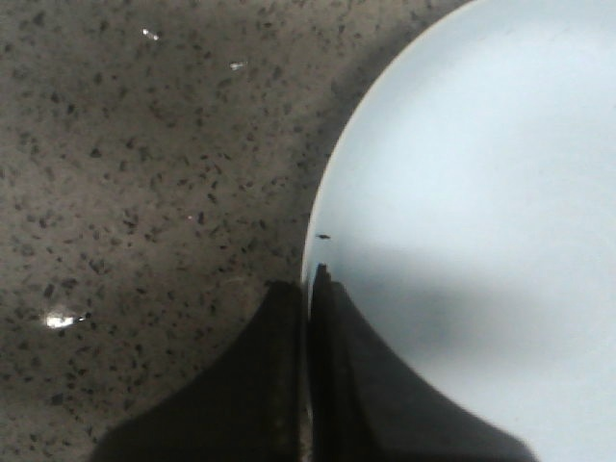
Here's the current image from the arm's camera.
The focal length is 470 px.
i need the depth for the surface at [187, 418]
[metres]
0.063 metres, roughly.

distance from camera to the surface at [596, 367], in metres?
Somewhere near 0.160 metres.

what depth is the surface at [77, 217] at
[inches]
5.0 inches or so.

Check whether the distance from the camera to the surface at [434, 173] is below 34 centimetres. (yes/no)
yes

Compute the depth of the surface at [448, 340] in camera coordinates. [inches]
Close to 5.9 inches.

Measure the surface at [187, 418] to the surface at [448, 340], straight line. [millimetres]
Around 107 millimetres, point to point.

